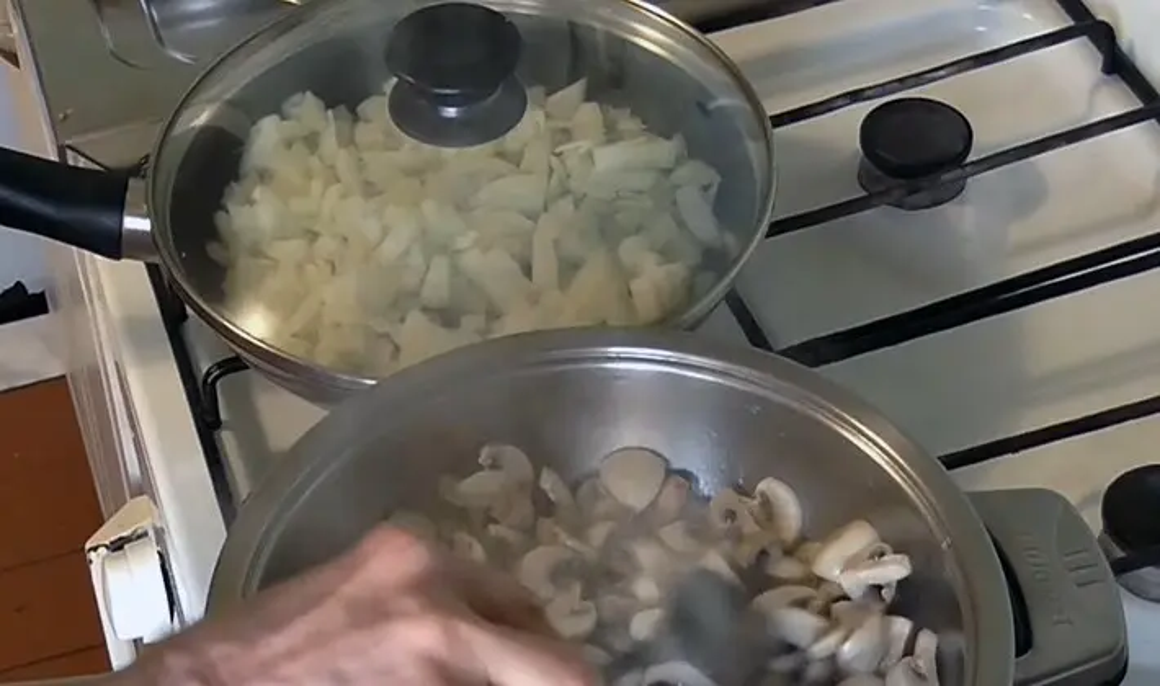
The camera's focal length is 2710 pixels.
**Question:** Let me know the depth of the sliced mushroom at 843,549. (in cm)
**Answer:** approximately 107.0 cm

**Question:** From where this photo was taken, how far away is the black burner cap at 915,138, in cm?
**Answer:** approximately 125.9 cm

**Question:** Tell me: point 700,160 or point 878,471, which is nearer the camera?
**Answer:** point 878,471

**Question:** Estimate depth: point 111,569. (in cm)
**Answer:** approximately 116.8 cm

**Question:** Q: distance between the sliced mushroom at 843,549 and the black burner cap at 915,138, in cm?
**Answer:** approximately 26.5 cm

